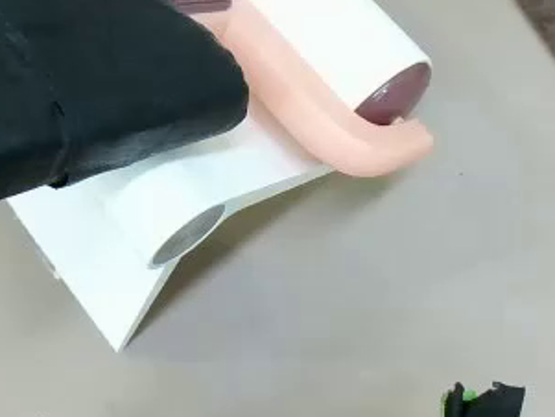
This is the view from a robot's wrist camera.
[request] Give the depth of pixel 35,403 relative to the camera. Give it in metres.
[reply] 0.235
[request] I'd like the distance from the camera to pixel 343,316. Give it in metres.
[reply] 0.233
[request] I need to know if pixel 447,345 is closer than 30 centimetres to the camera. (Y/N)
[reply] Y
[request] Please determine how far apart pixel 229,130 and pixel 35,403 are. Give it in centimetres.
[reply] 14.3
